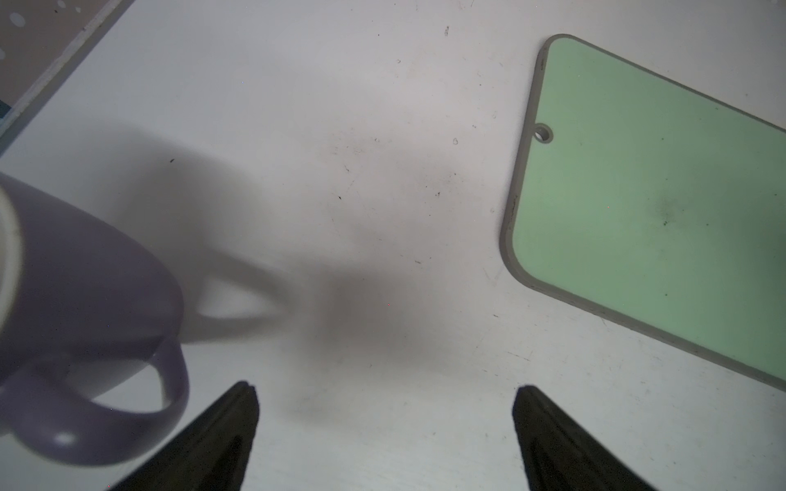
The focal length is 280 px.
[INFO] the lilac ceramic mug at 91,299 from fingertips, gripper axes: left by 10.0 cm, up by 3.0 cm, forward by 1.2 cm
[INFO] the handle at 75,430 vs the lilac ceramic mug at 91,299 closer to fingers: the handle
